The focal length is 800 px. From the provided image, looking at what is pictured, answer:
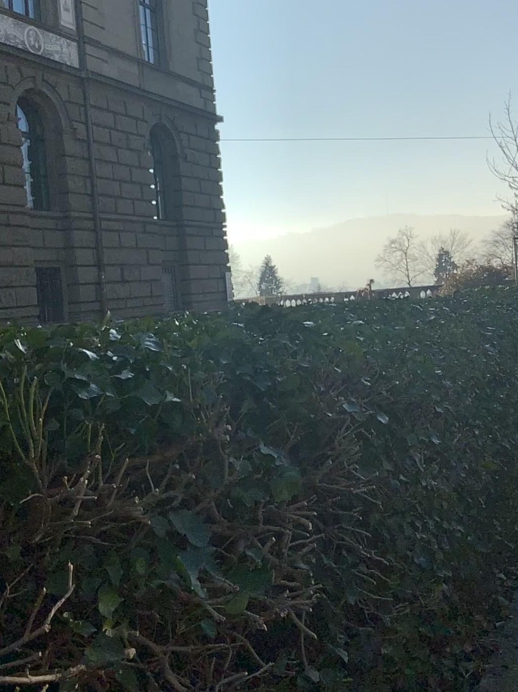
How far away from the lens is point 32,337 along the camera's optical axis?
49.3 inches

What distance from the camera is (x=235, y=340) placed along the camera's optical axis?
1904 mm

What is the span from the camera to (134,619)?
142 centimetres

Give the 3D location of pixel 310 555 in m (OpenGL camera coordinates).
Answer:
(0.12, -0.49, -1.94)

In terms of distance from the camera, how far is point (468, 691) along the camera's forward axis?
2893 millimetres

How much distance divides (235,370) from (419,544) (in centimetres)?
120

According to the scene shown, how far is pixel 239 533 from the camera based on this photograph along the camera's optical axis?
1697mm

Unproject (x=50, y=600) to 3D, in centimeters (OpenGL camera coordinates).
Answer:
(-32, -39, -126)

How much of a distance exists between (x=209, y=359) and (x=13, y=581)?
687 mm

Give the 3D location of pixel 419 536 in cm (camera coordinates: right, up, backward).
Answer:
(52, -62, -269)

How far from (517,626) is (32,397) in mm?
2818

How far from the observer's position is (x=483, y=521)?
402 centimetres

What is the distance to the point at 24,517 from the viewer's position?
51.1 inches

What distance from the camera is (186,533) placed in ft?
4.78

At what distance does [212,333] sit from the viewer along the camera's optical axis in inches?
73.0
